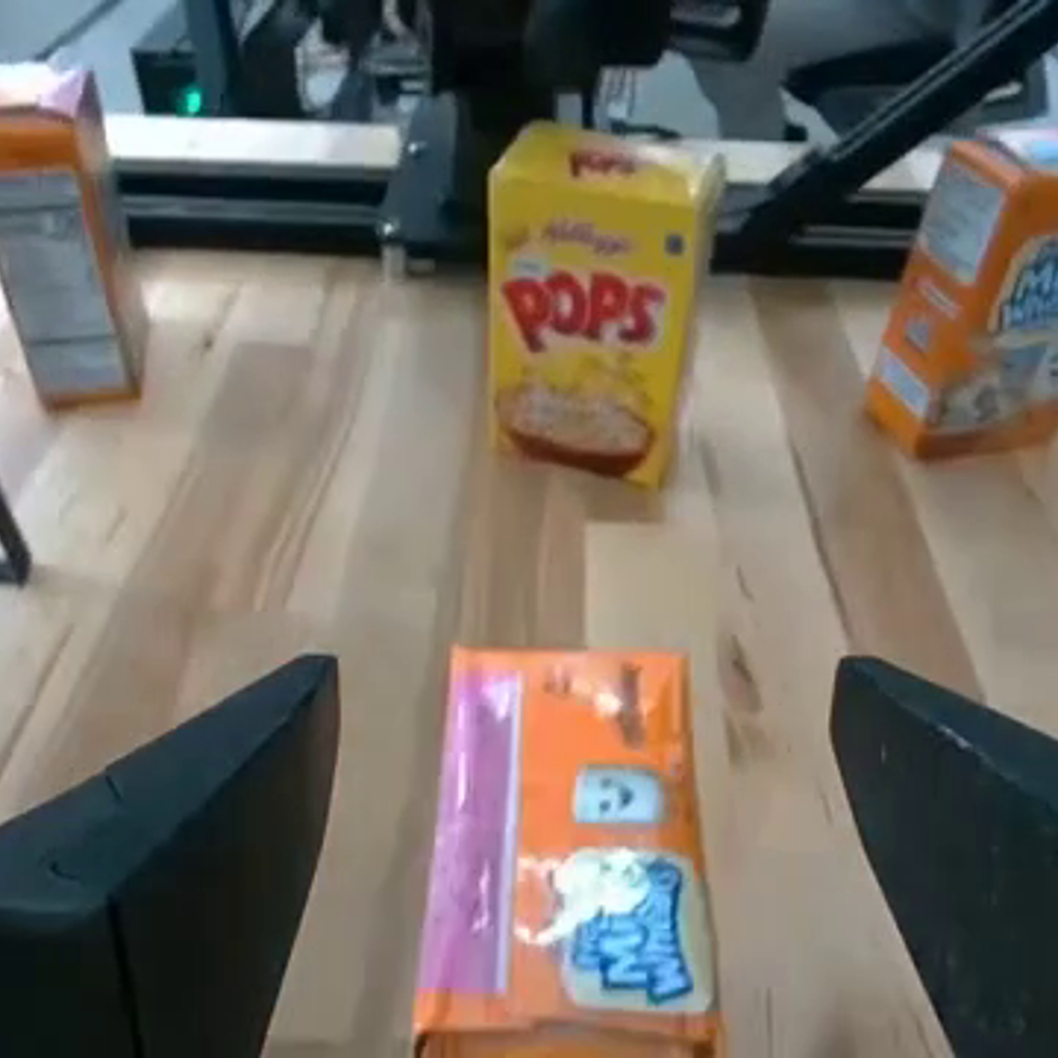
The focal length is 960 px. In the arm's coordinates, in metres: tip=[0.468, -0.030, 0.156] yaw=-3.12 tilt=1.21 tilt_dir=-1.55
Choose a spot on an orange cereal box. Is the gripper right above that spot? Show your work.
Orange cereal box: at (568, 938)
Going straight down, the gripper lands at: (579, 884)
Offset right in the picture ~ -0.002 m
Offset up in the picture ~ -0.007 m
Picture right, in the arm's axes = (cos(yaw), sin(yaw)) = (cos(-3.12), sin(-3.12)) = (-1.000, -0.022)
Picture up, in the arm's axes = (-sin(yaw), cos(yaw)) = (0.022, -1.000)
Move = offset right * picture right + offset up * picture up = -0.002 * (-1.000, -0.022) + (-0.007) * (0.022, -1.000) = (0.002, 0.007) m
New position = tip + move = (0.468, -0.030) + (0.002, 0.007) = (0.470, -0.023) m
Distance to move = sqrt(0.002**2 + 0.007**2) = 0.007 m
Lined up (within 0.02 m)? 0.007 < 0.02, so yes
